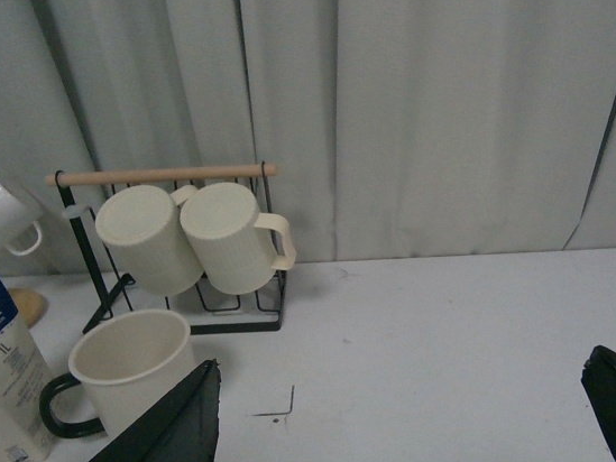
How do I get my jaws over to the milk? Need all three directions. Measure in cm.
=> Left by 28.1 cm, down by 24.3 cm, forward by 16.6 cm.
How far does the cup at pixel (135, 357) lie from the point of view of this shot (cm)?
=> 42.9 cm.
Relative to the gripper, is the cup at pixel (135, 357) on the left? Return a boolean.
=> True
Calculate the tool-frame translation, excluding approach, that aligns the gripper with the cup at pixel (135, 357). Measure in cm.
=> Left by 21.5 cm, down by 22.5 cm.
